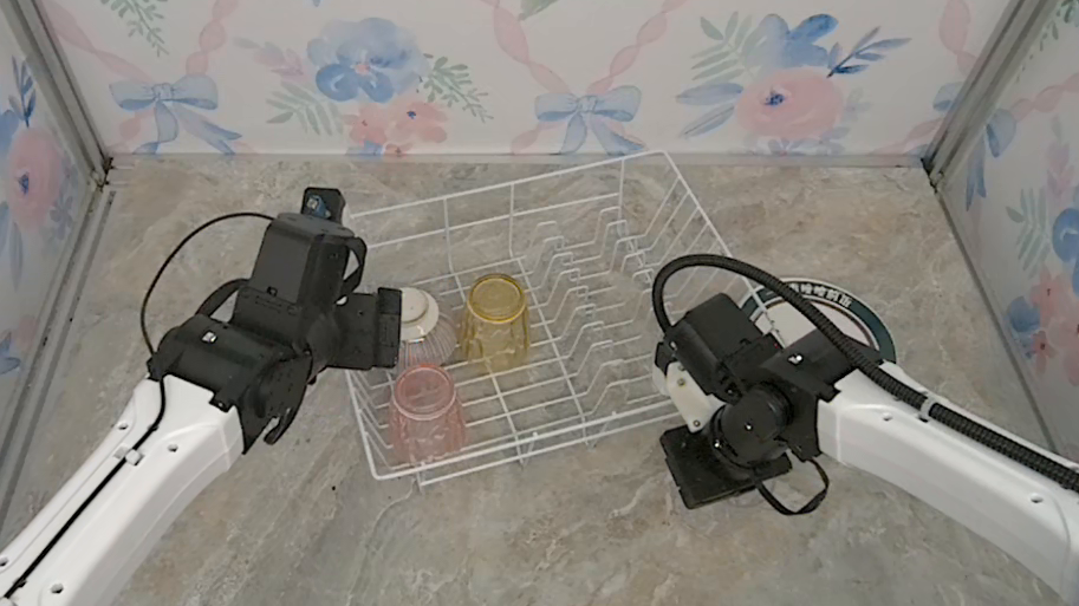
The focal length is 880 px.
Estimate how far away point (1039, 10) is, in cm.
103.7
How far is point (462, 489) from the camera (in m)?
0.933
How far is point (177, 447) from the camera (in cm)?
50.5
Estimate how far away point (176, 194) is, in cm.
119.7
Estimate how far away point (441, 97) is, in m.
1.191
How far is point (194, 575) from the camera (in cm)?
87.3
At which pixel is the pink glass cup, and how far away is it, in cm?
(427, 422), 87.1 cm
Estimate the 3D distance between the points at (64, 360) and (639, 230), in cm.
72.1
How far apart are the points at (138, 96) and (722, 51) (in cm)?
77.0
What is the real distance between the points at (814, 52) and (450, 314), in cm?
58.1
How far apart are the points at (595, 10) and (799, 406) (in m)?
0.630
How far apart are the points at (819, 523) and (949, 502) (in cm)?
40.6
